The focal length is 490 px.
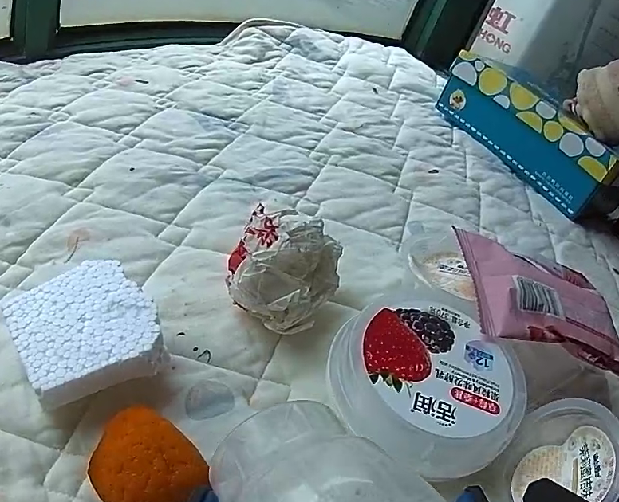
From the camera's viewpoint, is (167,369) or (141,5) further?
(141,5)

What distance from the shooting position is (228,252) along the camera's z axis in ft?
0.928

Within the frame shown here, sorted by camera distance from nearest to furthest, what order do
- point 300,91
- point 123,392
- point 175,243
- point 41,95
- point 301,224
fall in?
point 123,392 → point 301,224 → point 175,243 → point 41,95 → point 300,91

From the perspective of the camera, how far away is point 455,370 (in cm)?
20.7

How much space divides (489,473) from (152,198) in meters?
0.255

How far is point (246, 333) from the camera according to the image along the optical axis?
0.785 ft

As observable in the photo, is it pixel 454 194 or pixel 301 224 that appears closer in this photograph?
pixel 301 224

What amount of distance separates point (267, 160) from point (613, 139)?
350mm

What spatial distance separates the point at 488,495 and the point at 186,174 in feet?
0.905

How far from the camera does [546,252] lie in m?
0.394

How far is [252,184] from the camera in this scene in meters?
0.345

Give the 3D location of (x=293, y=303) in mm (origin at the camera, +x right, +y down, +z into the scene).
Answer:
(-7, 23, 216)

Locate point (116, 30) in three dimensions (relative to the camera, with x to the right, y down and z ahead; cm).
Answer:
(-23.1, -28.1, 52.6)

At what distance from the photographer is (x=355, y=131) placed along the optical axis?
18.32 inches

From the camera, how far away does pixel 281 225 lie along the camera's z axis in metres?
0.238

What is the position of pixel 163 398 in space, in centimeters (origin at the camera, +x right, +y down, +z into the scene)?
(-6.4, 6.2, 19.9)

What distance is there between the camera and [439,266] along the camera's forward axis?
28.7 cm

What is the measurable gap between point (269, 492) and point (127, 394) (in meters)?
0.108

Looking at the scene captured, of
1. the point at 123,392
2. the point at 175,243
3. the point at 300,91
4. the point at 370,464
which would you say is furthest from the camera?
the point at 300,91

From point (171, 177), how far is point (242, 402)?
7.09 inches

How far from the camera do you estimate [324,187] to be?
36.6 centimetres

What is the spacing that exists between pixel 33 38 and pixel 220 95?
24.0 centimetres

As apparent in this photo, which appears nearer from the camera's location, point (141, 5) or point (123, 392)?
point (123, 392)
